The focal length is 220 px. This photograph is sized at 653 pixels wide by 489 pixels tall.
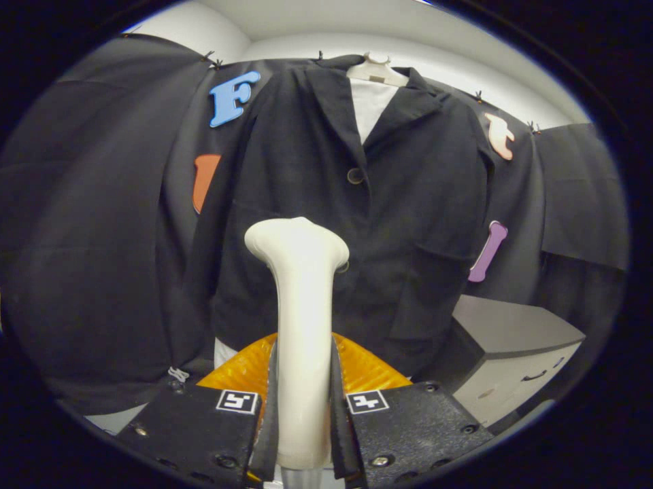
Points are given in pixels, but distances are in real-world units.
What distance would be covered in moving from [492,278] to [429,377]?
2.422 feet

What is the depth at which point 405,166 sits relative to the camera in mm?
267

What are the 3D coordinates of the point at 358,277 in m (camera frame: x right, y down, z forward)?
(0.040, 0.046, 0.267)

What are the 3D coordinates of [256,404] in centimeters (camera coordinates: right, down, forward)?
(-2.4, 6.8, 5.6)

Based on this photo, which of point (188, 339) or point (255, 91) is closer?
point (255, 91)

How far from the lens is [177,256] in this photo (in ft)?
2.717

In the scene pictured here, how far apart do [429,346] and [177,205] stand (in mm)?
987

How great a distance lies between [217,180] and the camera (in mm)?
293

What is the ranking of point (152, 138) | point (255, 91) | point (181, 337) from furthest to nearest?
point (181, 337) > point (255, 91) > point (152, 138)

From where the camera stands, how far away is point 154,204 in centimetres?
69.3

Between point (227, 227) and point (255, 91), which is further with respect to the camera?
point (255, 91)

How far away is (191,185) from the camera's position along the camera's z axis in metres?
0.768

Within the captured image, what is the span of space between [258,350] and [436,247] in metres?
0.249

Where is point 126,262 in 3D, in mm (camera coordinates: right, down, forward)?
(-841, 84, 627)

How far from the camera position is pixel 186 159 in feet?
2.359

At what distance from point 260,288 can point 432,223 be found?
24.8 cm

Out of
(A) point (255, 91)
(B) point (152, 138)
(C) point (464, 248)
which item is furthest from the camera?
(A) point (255, 91)

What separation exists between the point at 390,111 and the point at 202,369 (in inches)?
60.67

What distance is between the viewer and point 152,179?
0.642m

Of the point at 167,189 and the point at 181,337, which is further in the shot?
the point at 181,337

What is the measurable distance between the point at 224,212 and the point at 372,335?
11.31 inches

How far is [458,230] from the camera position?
0.265 meters

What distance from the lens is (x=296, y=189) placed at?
274mm
